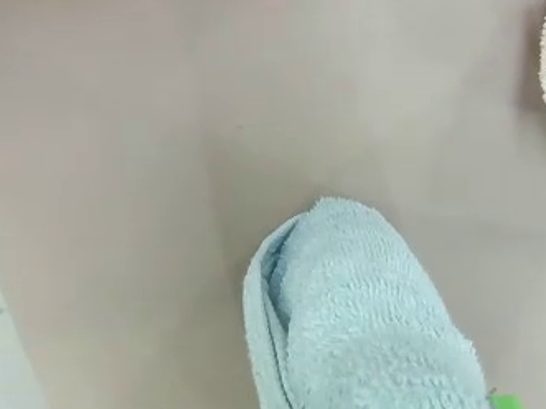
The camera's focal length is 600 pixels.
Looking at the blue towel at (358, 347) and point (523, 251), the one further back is point (523, 251).
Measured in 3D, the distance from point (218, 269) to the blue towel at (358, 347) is 0.16 meters.
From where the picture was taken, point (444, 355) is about 0.14 meters away.
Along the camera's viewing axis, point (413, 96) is 0.27 meters out.
